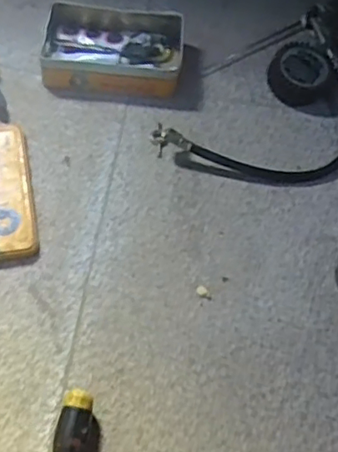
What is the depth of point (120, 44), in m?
0.709
